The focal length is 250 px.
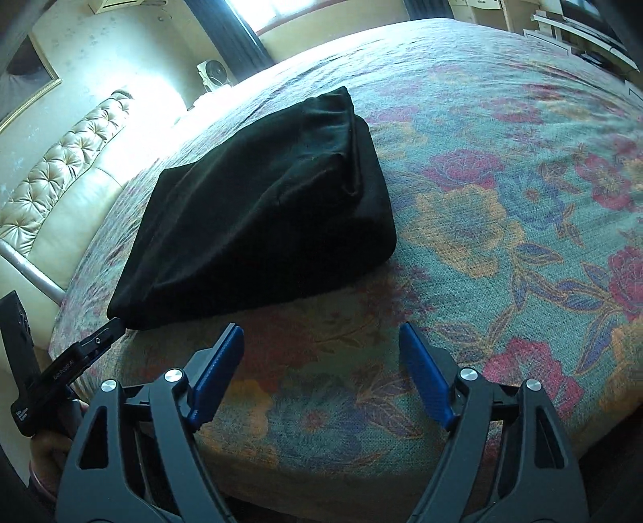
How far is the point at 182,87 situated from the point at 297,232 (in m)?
2.55

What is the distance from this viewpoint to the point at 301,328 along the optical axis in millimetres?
152

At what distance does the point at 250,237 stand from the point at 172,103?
192.8 centimetres

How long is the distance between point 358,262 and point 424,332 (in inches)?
2.15

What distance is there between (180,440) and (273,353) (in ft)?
0.35

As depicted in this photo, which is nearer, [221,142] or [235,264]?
[235,264]

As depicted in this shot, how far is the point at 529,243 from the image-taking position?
0.11 metres

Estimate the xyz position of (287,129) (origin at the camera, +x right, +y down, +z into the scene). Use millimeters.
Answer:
(-30, -115, 195)

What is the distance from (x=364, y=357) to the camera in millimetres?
126

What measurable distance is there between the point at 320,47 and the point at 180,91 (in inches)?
58.62

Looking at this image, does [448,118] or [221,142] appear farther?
[221,142]

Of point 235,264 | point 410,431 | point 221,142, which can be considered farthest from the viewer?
point 221,142

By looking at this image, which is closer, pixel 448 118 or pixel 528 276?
pixel 528 276

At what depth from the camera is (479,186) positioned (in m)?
0.15

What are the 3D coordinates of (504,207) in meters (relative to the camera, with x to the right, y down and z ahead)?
(0.126, -0.037, 0.135)

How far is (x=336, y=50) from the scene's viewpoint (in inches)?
28.55

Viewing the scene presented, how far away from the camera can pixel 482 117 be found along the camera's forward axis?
190 mm

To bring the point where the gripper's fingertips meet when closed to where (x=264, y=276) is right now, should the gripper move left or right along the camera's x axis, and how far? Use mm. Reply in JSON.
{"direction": "left", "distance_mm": 37}

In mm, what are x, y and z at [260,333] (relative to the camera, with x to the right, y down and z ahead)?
(-42, 50, 161)

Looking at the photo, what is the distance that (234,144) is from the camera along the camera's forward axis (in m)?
0.22

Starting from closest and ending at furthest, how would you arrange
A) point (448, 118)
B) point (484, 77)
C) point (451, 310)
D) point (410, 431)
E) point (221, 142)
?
point (410, 431) → point (451, 310) → point (448, 118) → point (484, 77) → point (221, 142)

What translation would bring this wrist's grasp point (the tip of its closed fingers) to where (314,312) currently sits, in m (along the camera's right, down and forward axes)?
(-0.006, -0.004, 0.025)

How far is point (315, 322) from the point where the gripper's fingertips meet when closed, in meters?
0.02

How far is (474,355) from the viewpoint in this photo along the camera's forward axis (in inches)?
3.97

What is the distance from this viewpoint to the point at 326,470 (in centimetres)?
9.6

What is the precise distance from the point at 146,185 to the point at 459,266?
90.5 cm

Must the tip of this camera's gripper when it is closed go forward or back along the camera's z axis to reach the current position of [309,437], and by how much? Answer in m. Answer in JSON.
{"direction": "back", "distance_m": 0.020}
